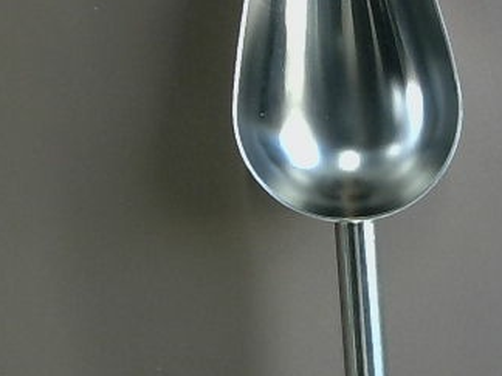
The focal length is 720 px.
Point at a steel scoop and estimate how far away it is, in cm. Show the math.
Pixel: (346, 105)
Endpoints: (248, 166), (435, 179)
Span in pixels = √((435 - 248)² + (179 - 166)²) = 187 px
Real span ≈ 7.7 cm
Depth = focal length × real span / span in pixels = 720 × 7.7 / 187 = 29.6 cm
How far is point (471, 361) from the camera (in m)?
0.348
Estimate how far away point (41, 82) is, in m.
0.344
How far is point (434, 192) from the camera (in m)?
0.344
